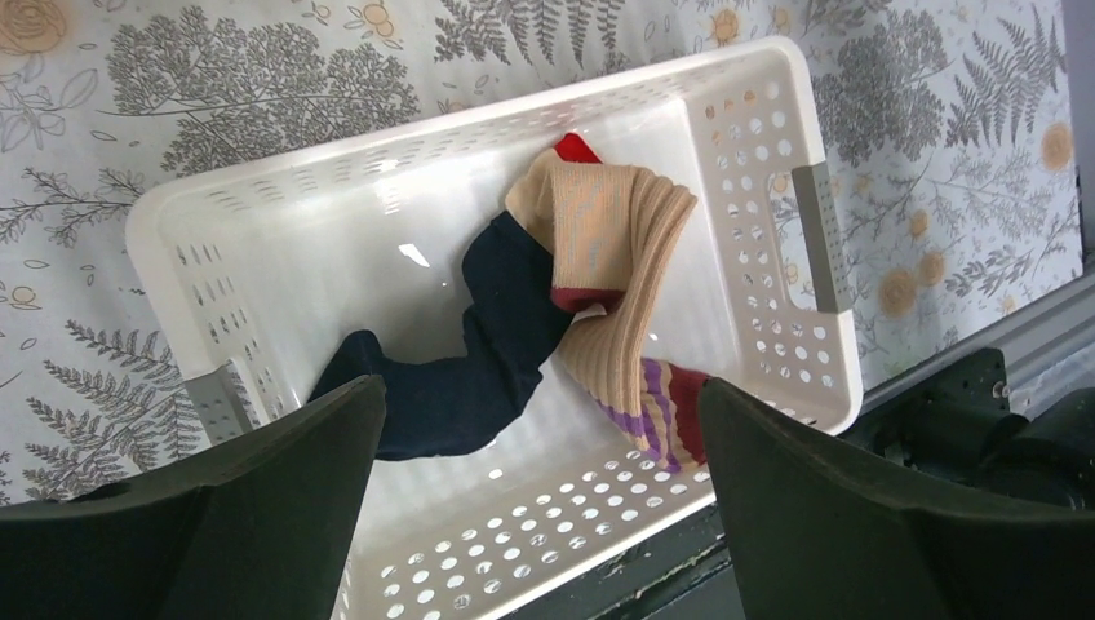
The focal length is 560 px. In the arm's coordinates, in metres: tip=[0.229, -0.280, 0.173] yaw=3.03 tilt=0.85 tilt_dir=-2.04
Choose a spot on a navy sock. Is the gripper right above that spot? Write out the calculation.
Navy sock: pixel (457, 397)
Where the gripper would land: (435, 324)
Offset right in the picture ~ 0.000 m
Offset up in the picture ~ -0.028 m
Picture right, in the arm's axes = (cos(yaw), sin(yaw)) = (cos(3.03), sin(3.03)) = (-0.994, 0.111)
Picture up, in the arm's axes = (-sin(yaw), cos(yaw)) = (-0.111, -0.994)
Move = offset right * picture right + offset up * picture up = 0.000 * (-0.994, 0.111) + (-0.028) * (-0.111, -0.994) = (0.003, 0.028) m
Goal = tip + move = (0.229, -0.280) + (0.003, 0.028) = (0.232, -0.252) m
Length of the move = sqrt(0.003**2 + 0.028**2) = 0.028 m
Lined up (within 0.02 m)? 0.028 >= 0.02, so no
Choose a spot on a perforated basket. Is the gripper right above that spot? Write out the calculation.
Perforated basket: pixel (298, 246)
Where the gripper would land: (435, 324)
Offset right in the picture ~ -0.066 m
Offset up in the picture ~ 0.041 m
Picture right, in the arm's axes = (cos(yaw), sin(yaw)) = (cos(3.03), sin(3.03)) = (-0.994, 0.111)
Picture up, in the arm's axes = (-sin(yaw), cos(yaw)) = (-0.111, -0.994)
Move = offset right * picture right + offset up * picture up = -0.066 * (-0.994, 0.111) + 0.041 * (-0.111, -0.994) = (0.061, -0.048) m
Goal = tip + move = (0.229, -0.280) + (0.061, -0.048) = (0.290, -0.328) m
Length of the move = sqrt(0.061**2 + (-0.048)**2) = 0.078 m
Lined up (within 0.02 m)? 0.078 >= 0.02, so no
